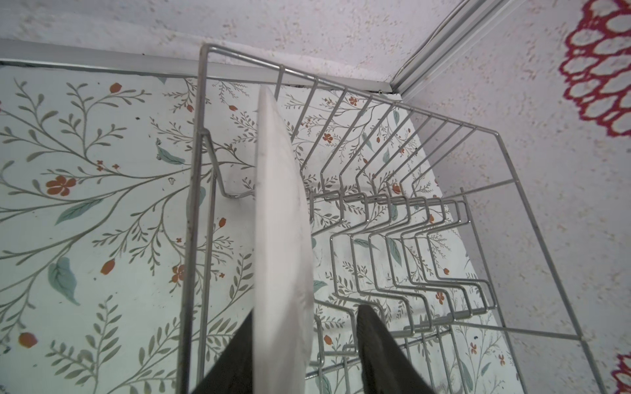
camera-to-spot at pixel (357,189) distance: 29.9 cm
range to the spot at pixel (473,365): 29.1 cm
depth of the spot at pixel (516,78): 32.5 cm
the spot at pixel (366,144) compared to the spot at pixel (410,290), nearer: The spot at pixel (410,290)
